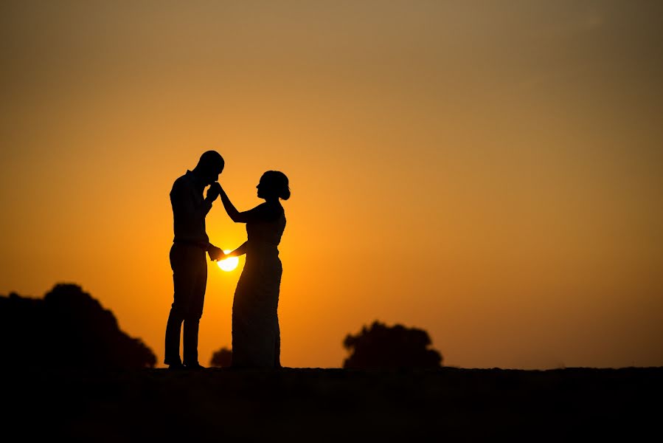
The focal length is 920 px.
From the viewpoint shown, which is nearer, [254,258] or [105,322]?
[254,258]

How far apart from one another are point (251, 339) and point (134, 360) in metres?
54.3

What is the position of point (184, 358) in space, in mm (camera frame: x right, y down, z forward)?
(-2512, 2341, 15672)

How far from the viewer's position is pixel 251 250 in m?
16.6

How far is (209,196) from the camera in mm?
16047

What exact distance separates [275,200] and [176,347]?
312cm

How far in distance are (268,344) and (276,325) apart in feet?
1.44

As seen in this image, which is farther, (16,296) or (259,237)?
(16,296)

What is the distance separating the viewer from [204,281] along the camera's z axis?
16.0m

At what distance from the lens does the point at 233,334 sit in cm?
1661

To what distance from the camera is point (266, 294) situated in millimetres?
16656

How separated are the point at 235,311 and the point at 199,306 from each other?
3.22 feet

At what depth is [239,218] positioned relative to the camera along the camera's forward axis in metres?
16.6

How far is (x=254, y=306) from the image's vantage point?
1659 cm

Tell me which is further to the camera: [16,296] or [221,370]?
[16,296]

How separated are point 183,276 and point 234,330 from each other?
1662 mm

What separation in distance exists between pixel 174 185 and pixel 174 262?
131 centimetres

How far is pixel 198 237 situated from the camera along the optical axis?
15758mm

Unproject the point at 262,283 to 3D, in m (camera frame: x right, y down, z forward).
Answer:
(-1.26, 1.13, 16.58)

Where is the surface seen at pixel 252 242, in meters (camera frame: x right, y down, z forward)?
(-1.43, 0.38, 16.58)

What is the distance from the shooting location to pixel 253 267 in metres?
16.5
